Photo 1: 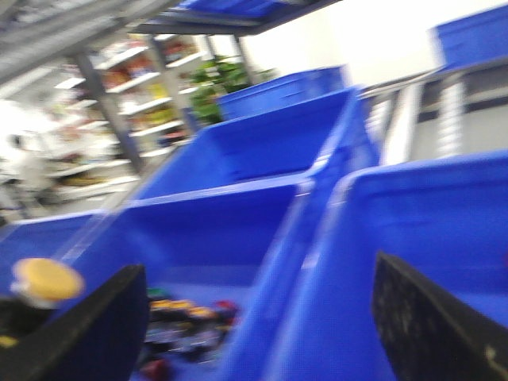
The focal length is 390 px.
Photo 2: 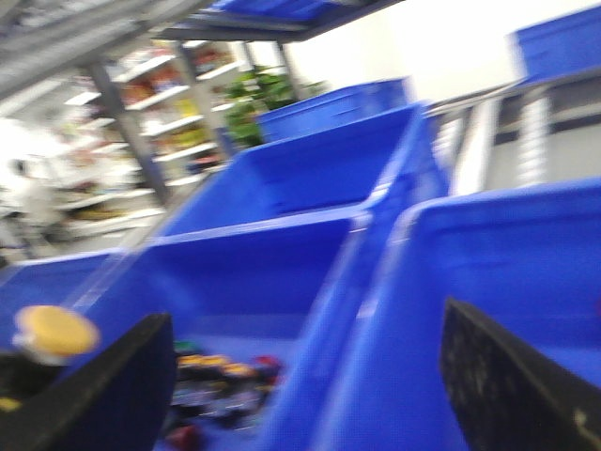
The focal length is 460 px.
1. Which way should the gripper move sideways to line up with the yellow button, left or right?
left
